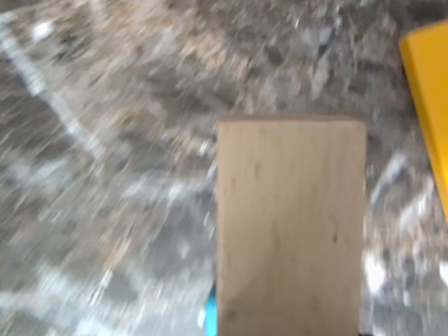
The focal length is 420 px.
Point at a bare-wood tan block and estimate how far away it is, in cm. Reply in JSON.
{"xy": [287, 162], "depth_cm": 7.9}
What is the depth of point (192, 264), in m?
0.19
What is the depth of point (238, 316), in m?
0.08
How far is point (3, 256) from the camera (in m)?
0.19
